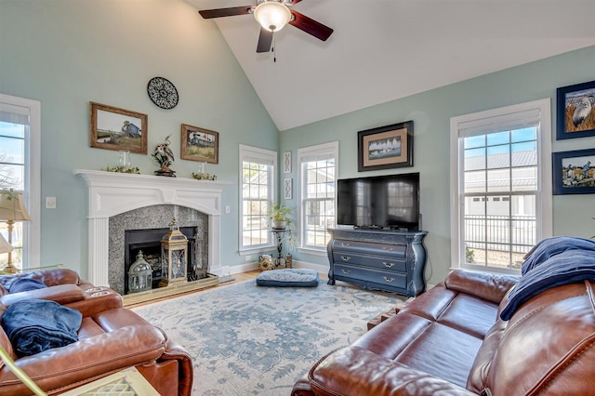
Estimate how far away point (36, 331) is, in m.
1.306
